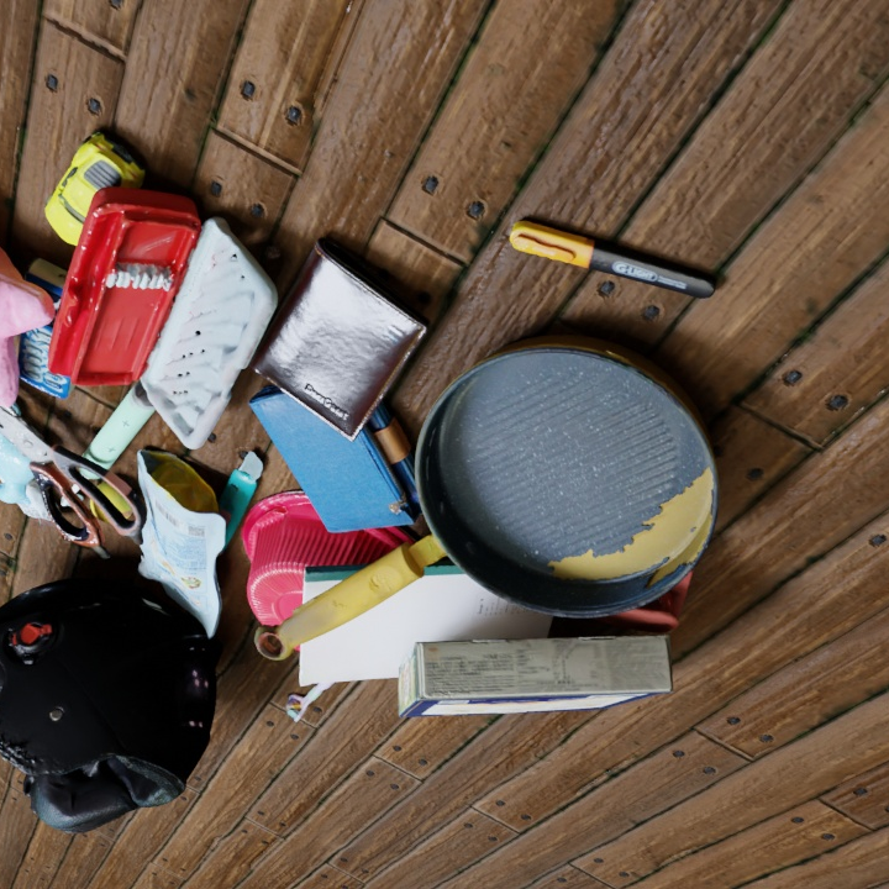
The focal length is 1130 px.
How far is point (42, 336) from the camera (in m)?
0.891
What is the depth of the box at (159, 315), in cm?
81.8
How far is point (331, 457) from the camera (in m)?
0.843
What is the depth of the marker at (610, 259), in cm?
67.1
